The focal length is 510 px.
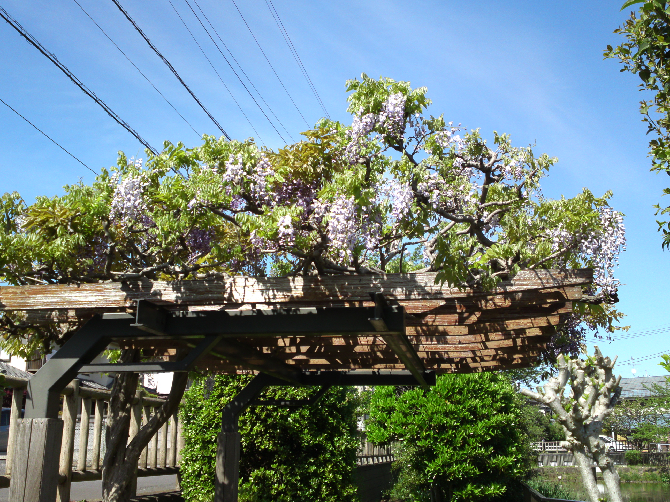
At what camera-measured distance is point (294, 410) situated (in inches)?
309

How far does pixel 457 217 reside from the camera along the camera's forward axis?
3.84 metres

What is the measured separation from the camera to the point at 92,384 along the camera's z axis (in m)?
19.2

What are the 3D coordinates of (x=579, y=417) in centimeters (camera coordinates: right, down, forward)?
(429, 293, 888)

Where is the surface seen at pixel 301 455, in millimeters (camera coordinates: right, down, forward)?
(-517, 3123, 7699)

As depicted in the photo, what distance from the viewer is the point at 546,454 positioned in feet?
109

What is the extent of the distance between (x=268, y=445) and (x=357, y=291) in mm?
5201

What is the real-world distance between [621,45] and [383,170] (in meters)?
1.73

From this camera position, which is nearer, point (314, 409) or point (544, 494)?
point (314, 409)

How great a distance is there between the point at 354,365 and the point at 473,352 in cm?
162

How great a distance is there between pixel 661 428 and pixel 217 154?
41.3m

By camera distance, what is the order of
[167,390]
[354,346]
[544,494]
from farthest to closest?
[167,390], [544,494], [354,346]

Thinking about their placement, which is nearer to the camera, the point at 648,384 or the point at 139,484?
the point at 139,484

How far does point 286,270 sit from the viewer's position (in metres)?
5.38

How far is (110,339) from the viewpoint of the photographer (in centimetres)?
367

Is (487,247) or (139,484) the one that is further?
(139,484)

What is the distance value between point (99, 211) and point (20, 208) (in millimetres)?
1089

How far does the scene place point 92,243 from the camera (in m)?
4.51

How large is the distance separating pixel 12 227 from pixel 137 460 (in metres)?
3.07

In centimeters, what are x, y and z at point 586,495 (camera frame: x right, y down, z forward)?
(822, 799, 1650)

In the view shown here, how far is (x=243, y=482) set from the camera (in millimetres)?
7590

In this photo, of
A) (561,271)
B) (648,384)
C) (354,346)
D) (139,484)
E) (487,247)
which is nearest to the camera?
(561,271)

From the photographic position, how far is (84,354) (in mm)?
3500
